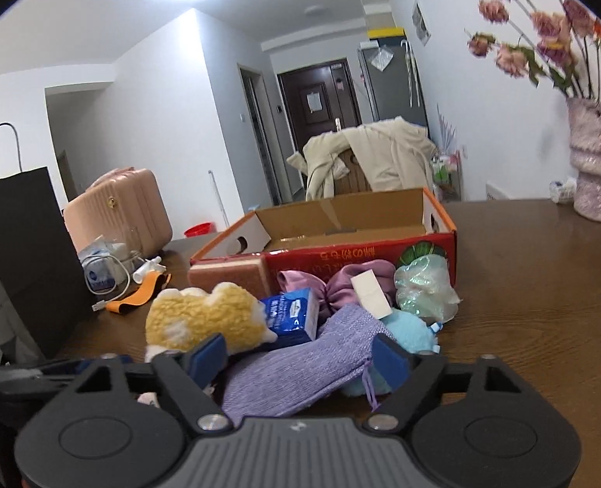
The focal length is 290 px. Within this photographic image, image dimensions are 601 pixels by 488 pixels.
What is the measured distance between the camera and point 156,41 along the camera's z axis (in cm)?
234.3

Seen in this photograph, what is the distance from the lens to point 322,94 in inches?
168.19

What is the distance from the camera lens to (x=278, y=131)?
166.09 inches

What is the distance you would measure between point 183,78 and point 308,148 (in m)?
2.261

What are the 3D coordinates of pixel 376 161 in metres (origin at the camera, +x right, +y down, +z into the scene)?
(0.291, -0.321, 1.063)

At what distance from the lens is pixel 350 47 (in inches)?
148.28

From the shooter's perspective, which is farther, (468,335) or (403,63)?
(403,63)

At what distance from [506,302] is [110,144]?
4046 mm

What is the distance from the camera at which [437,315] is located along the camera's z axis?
0.227 meters

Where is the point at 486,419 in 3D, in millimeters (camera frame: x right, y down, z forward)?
(43, 39, 46)

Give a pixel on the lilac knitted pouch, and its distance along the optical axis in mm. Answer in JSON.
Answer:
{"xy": [299, 362], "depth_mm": 193}

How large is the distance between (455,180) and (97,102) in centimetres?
412.2

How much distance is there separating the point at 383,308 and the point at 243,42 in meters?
4.270

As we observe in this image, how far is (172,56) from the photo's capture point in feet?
7.858

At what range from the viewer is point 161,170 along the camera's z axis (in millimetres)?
2962

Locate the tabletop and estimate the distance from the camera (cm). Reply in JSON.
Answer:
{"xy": [532, 300], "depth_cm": 23.4}

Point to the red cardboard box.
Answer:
(338, 238)

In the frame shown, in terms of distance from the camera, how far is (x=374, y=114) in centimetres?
272.1

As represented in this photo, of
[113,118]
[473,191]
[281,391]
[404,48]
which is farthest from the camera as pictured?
[113,118]

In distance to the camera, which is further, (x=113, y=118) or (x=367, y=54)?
(x=113, y=118)

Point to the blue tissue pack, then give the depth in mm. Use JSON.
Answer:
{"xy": [293, 314], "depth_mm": 251}
